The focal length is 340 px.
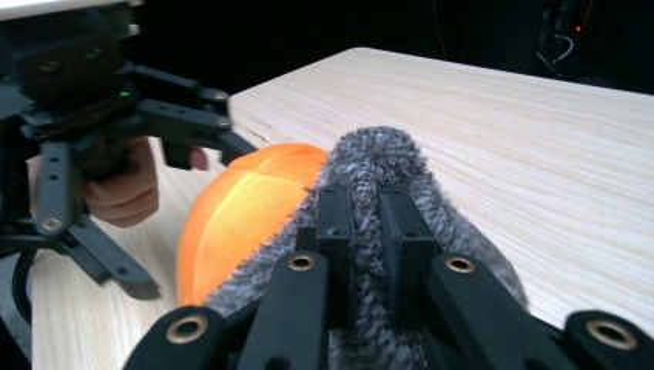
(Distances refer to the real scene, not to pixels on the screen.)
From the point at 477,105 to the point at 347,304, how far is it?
405mm

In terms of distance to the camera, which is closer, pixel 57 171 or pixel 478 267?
pixel 478 267

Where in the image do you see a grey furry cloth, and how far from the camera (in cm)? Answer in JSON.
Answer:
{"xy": [386, 165], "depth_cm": 11.1}

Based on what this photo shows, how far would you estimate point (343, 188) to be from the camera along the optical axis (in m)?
0.10

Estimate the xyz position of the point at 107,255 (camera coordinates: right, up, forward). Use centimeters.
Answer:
(-8.7, -2.8, 13.2)

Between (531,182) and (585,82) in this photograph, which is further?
(585,82)

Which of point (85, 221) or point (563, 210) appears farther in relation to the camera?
point (563, 210)

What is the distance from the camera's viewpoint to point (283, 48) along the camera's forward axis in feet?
3.28

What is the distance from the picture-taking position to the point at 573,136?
0.33 m

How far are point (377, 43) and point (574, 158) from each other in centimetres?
117.1

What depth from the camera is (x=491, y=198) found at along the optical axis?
281 millimetres

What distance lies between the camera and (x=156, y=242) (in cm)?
30.3

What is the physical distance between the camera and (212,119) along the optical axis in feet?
0.61

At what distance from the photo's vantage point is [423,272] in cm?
7.3

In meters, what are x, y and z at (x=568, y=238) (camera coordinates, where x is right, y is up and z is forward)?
(0.172, -0.038, 0.237)

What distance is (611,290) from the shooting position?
0.663 feet

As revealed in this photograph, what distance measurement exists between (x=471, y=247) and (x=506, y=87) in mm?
427

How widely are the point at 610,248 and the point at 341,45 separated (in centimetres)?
110.9
